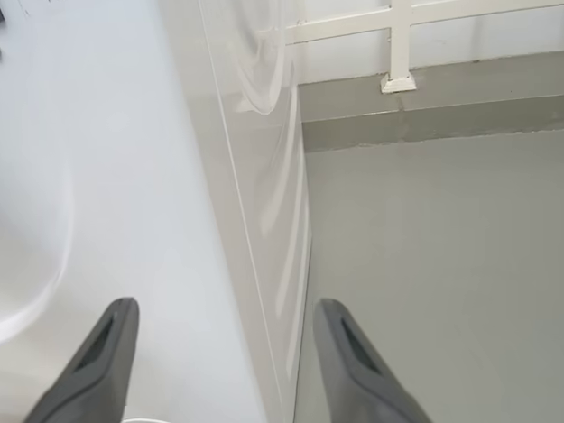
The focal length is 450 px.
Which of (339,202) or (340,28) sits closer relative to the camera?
(339,202)

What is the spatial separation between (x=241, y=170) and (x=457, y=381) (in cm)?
37.3

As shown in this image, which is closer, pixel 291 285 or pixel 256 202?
pixel 256 202

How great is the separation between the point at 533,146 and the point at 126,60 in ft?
2.815

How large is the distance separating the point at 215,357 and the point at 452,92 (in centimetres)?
86.2

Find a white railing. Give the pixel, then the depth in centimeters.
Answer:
(402, 5), 96.0 centimeters

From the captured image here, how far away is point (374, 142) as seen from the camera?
0.986 meters

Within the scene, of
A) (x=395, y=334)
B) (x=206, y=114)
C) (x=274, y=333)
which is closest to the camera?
(x=206, y=114)

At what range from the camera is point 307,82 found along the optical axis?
112.0 centimetres

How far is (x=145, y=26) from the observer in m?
0.177

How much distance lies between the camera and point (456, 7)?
0.954 meters

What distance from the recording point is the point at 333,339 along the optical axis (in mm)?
91

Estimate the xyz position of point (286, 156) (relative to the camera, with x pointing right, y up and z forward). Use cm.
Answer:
(0.3, 5.6, 47.7)

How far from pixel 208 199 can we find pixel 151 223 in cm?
3.7

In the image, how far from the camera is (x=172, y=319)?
0.280 meters

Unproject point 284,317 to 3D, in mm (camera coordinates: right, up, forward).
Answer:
(2, -102, 430)

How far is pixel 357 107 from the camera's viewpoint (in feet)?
3.240

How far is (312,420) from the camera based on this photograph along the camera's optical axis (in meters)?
0.479
